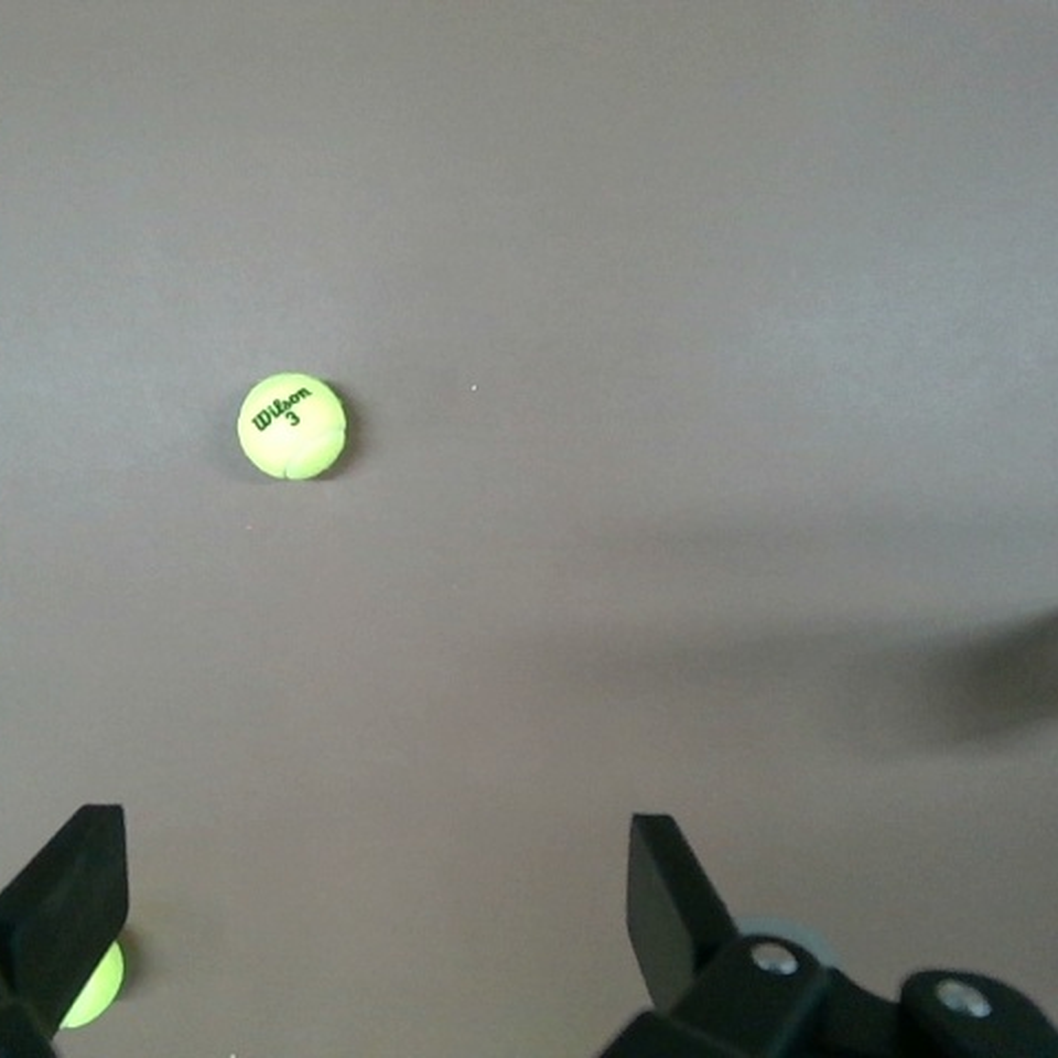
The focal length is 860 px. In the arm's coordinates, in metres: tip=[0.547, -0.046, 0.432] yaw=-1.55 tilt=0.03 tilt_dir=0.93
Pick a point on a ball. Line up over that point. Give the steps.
Ball: pixel (294, 426)
Where the gripper would land: (434, 585)
Gap right in the image ≈ -0.083 m
Gap up in the image ≈ 0.108 m
Image right, in the arm's axes = (cos(yaw), sin(yaw)) = (cos(-1.55), sin(-1.55)) = (0.021, -1.000)
Image up, in the arm's axes = (-sin(yaw), cos(yaw)) = (1.000, 0.021)
Move = gap right * image right + gap up * image up = -0.083 * (0.021, -1.000) + 0.108 * (1.000, 0.021) = (0.106, 0.085) m
Goal = tip + move = (0.547, -0.046) + (0.106, 0.085) = (0.653, 0.039) m
Length of the move = sqrt(0.106^2 + 0.085^2) = 0.136 m
Already lined up (within 0.02 m)? 0.136 >= 0.02, so no
